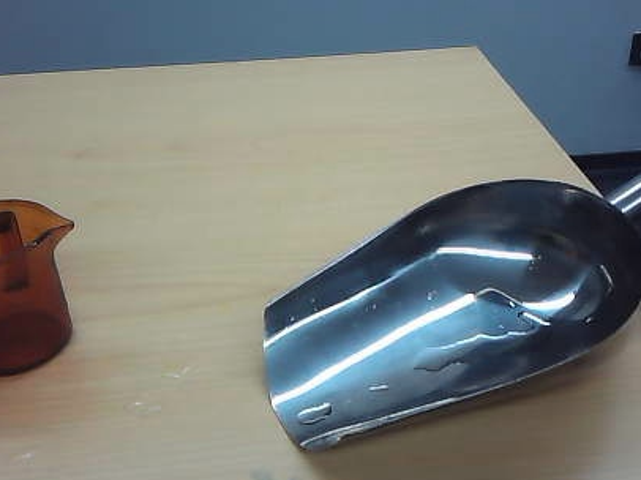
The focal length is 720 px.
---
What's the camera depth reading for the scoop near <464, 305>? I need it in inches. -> approximately 12.7 inches
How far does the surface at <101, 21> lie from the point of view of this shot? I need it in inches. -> approximately 65.8 inches
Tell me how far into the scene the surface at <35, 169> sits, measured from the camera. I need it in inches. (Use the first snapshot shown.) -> approximately 20.2 inches
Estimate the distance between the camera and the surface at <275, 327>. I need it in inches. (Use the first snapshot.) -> approximately 12.6 inches
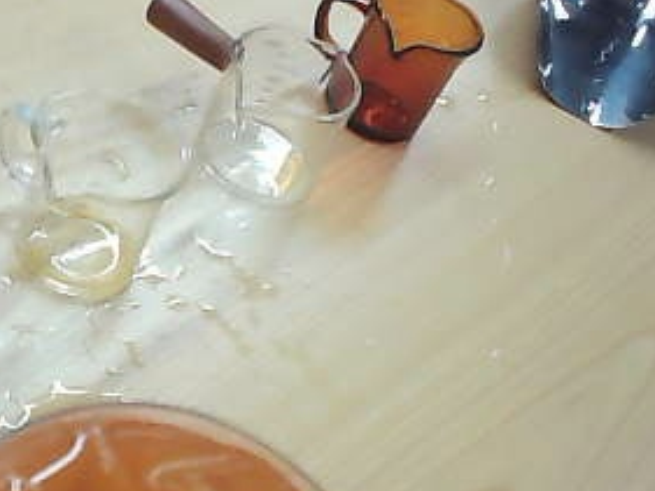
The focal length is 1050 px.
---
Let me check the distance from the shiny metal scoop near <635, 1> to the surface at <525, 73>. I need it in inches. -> approximately 4.2 inches
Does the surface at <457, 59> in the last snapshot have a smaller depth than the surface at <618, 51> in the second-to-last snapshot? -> yes
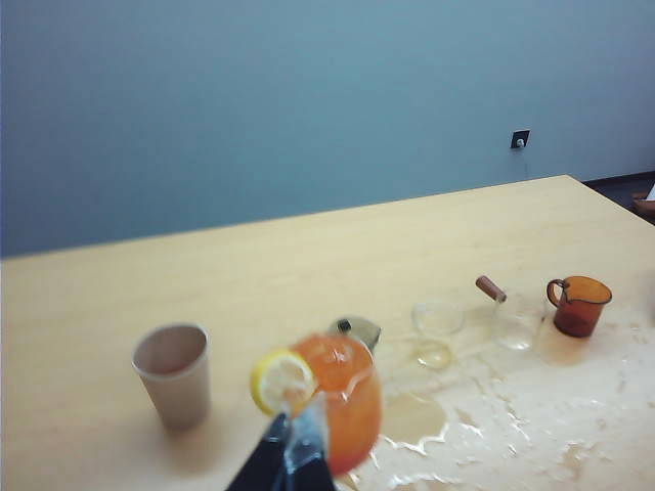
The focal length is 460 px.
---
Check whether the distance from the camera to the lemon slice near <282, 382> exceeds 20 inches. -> no
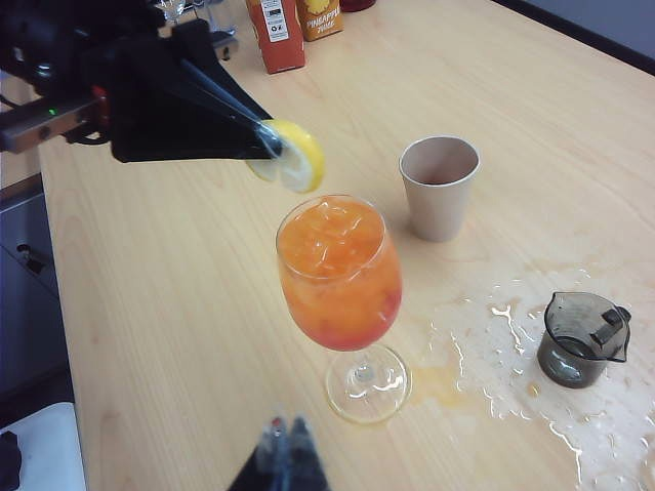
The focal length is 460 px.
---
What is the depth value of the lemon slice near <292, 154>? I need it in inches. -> approximately 9.4 inches
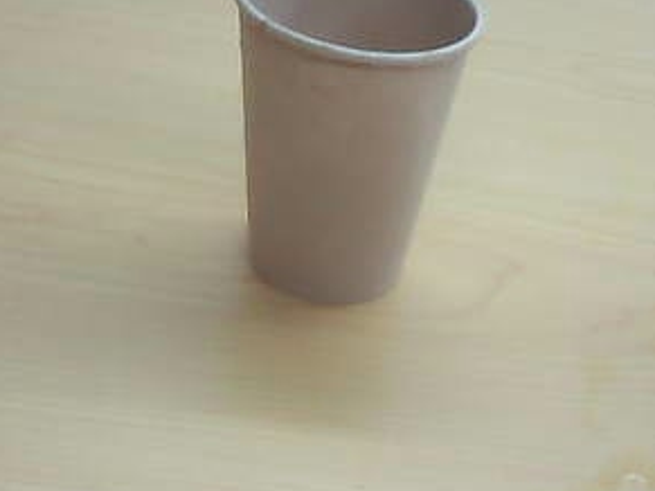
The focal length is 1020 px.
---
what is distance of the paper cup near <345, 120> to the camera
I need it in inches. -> approximately 11.4 inches
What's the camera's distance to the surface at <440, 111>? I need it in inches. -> approximately 11.9 inches
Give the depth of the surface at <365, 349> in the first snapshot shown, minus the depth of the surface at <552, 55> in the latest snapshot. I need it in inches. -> -8.7 inches
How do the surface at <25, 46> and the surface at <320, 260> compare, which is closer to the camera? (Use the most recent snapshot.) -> the surface at <320, 260>
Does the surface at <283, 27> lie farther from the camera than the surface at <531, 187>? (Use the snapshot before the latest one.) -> yes
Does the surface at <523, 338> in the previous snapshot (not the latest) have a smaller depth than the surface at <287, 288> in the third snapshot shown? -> yes
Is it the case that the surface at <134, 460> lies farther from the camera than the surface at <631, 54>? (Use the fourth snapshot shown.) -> no
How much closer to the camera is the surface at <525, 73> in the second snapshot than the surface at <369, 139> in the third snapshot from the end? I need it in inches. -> 54.5 inches
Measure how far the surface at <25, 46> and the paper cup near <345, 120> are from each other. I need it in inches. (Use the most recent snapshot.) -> approximately 8.9 inches
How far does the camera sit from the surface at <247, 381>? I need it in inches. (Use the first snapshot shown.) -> approximately 12.6 inches
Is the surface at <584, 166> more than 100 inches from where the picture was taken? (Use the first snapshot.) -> no
